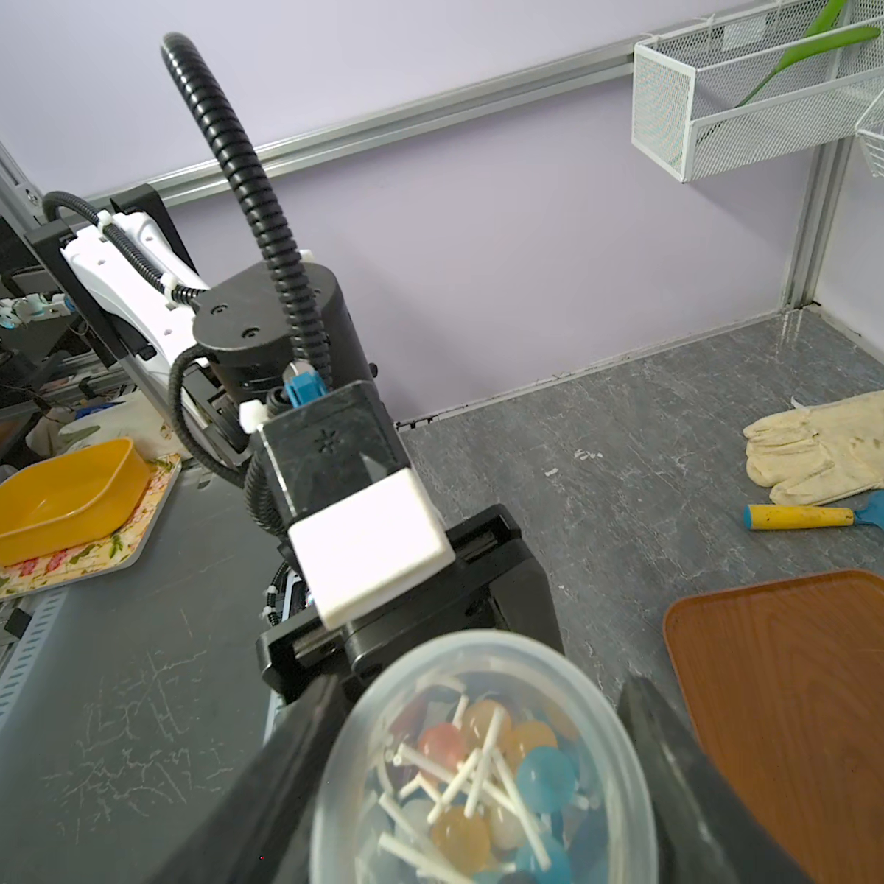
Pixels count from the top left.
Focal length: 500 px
Which way and how far, horizontally and vertically, to line the fingers up with the translucent lid?
1.0 centimetres to the right and 0.6 centimetres down to line up with the translucent lid.
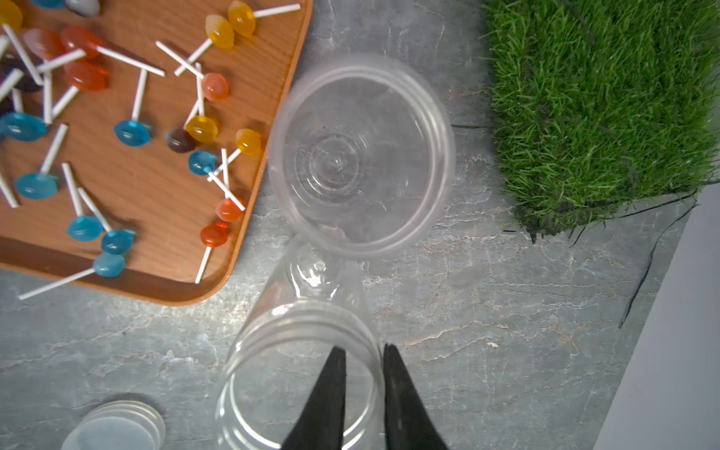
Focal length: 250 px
Which way and how far, horizontally and vertically, to line the fingers up with the brown tray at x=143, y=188?
13.8 centimetres to the left and 3.3 centimetres up to line up with the brown tray.
